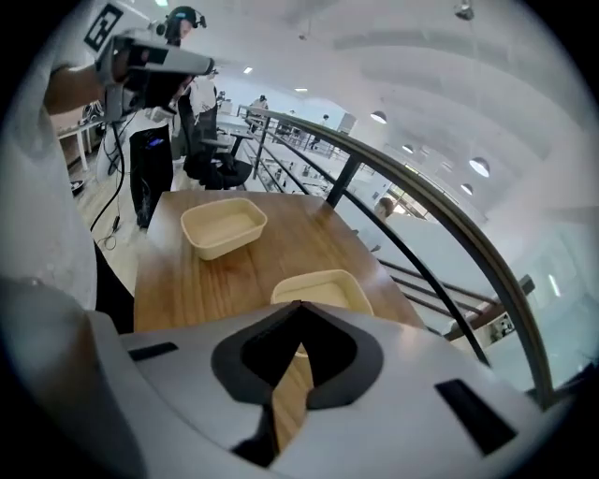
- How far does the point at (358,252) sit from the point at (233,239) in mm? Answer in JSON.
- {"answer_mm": 371}
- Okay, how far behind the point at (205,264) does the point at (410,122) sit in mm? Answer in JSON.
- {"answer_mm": 3966}
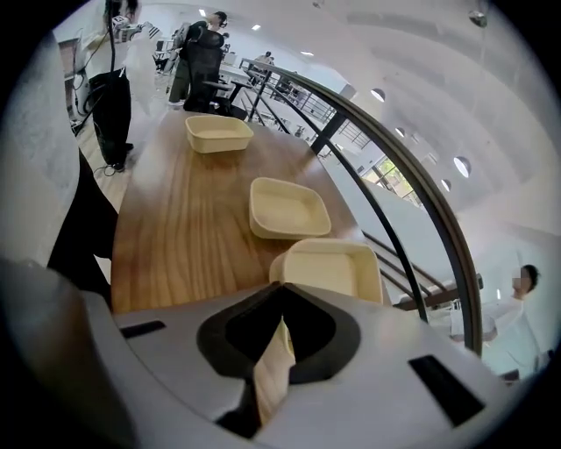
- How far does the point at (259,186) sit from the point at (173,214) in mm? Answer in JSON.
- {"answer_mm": 169}
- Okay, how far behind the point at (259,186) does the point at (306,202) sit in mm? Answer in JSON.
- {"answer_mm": 61}
